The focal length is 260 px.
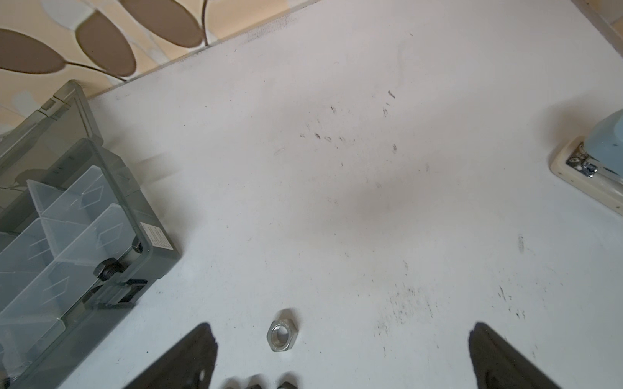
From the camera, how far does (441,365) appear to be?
19.8cm

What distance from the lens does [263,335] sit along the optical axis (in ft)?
0.831

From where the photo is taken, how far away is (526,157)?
22.5 centimetres

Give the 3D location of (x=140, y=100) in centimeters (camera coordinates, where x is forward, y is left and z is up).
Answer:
(43.5, 26.5, 13.8)

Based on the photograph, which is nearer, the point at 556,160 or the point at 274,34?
the point at 556,160

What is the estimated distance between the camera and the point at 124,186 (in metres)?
0.325

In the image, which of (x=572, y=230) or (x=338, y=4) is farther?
(x=338, y=4)

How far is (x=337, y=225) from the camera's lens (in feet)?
0.866

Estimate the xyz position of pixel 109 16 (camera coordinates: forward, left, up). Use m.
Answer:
(0.402, 0.287, 0.238)

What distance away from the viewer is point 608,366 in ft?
0.536

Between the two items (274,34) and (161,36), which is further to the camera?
(161,36)

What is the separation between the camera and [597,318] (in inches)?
6.81

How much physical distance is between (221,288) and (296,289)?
84 mm

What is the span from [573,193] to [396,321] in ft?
0.620

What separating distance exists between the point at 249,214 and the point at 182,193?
0.104m

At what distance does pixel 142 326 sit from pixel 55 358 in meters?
0.066

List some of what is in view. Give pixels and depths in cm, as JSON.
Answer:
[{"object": "silver nut", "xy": [281, 330], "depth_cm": 24.9}]

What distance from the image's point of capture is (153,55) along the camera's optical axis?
458 mm
